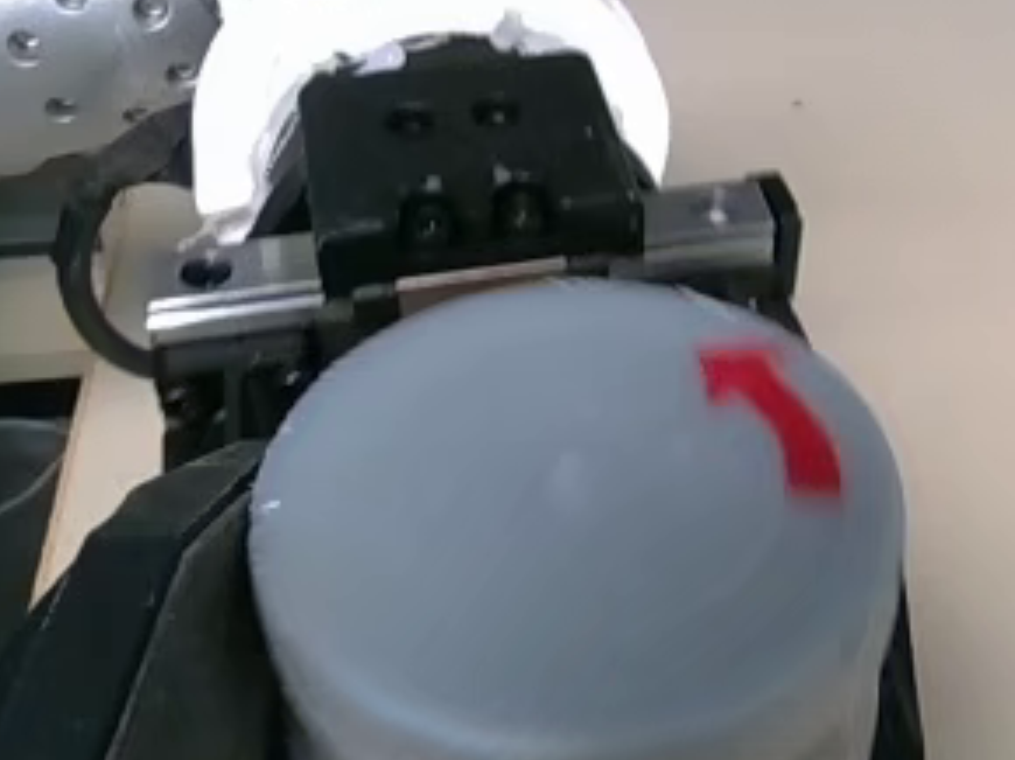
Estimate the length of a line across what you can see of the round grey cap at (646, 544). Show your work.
Physical span ≈ 5.3 cm
Opposite edges: (250, 544), (901, 544)
Span in the image = 901 - 250 = 651 px
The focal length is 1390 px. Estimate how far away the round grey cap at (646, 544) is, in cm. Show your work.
Depth = focal length * physical span / span in the image = 1390 * 5.3 / 651 = 11.3 cm
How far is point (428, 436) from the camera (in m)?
0.120
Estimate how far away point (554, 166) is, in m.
0.169
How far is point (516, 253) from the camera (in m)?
0.167
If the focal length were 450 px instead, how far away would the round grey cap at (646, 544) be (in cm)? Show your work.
Depth = focal length * physical span / span in the image = 450 * 5.3 / 651 = 3.7 cm
